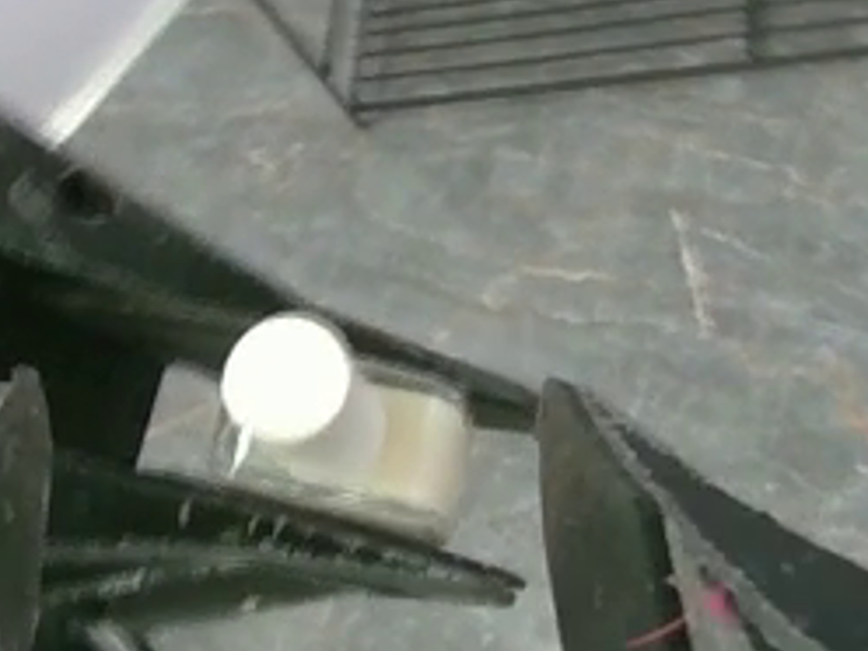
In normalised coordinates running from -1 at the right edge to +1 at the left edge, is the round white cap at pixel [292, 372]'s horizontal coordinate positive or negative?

positive

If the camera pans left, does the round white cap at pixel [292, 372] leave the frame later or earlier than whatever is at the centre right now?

later

